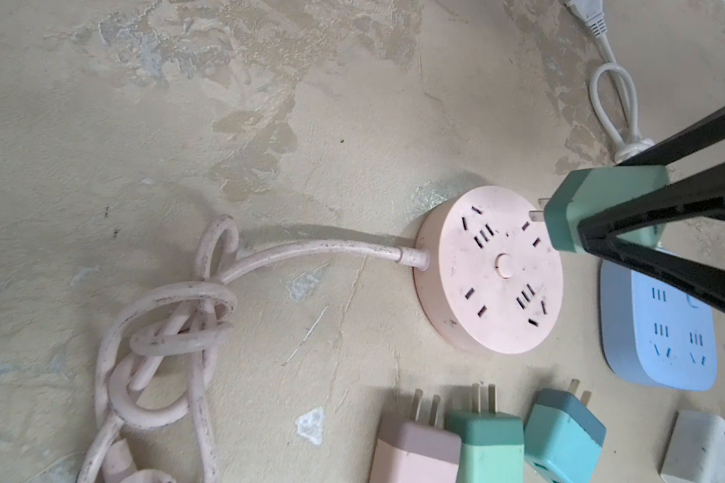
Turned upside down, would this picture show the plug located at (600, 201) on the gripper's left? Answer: Yes.
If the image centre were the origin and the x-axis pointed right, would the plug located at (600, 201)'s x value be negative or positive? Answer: Positive.
